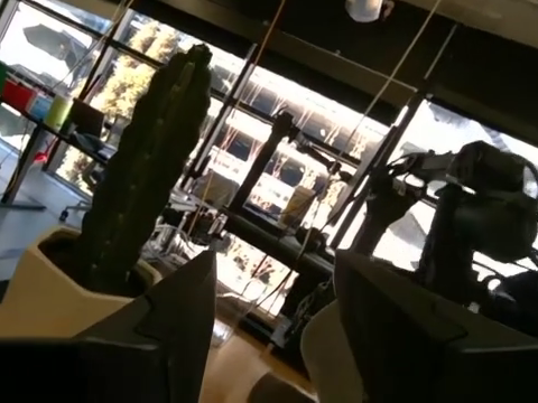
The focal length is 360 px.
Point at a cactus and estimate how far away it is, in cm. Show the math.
Location: (161, 132)
Endpoints: (115, 153), (176, 181)
Apparent size = √((176 − 115)² + (181 − 153)²) = 67 px
Actual size ≈ 6.3 cm
Depth = focal length × actual size / apparent size = 360 × 6.3 / 67 = 33.9 cm
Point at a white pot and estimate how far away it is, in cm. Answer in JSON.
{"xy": [49, 308], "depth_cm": 30.7}
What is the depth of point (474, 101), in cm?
299.9
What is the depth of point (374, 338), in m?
0.074
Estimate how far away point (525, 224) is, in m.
0.382
